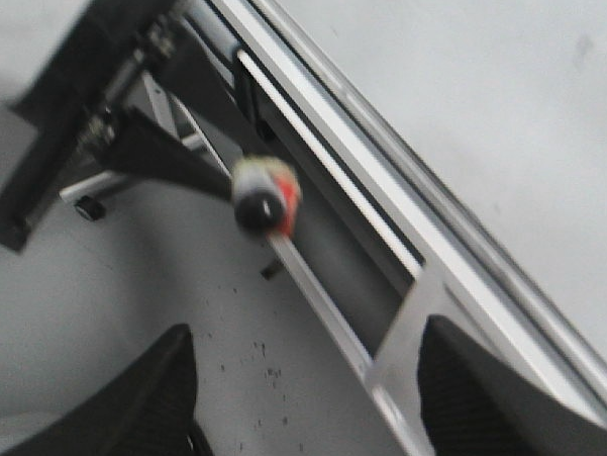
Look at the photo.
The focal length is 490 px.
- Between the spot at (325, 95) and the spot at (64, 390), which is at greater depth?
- It would be the spot at (64, 390).
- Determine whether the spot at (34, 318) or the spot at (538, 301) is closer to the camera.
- The spot at (538, 301) is closest.
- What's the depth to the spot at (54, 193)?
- Around 19.5 cm.
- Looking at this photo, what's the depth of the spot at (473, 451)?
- About 8.4 cm from the camera.
